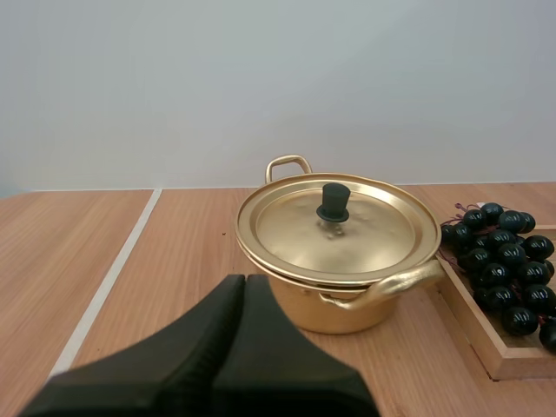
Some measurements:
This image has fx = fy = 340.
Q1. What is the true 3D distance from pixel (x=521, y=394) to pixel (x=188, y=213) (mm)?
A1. The distance is about 373 mm.

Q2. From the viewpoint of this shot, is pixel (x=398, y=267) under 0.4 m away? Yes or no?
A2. Yes.

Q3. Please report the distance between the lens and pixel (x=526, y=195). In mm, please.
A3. It's roughly 481 mm from the lens.

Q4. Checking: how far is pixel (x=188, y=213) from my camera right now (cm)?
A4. Close to 44 cm.

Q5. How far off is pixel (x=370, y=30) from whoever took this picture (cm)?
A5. Roughly 39 cm.

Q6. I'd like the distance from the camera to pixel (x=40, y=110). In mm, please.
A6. The depth is 424 mm.

